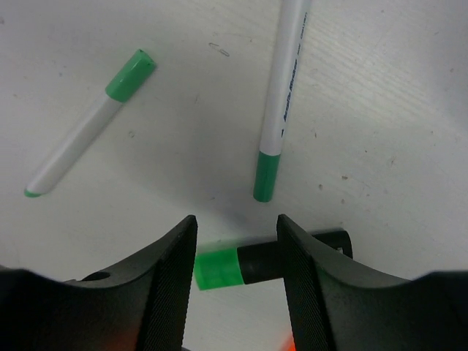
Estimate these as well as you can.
Input: Jaw opening for the green-capped pen? Answer in a sentence.
Output: The span of the green-capped pen from edge to edge is 0.012 m.
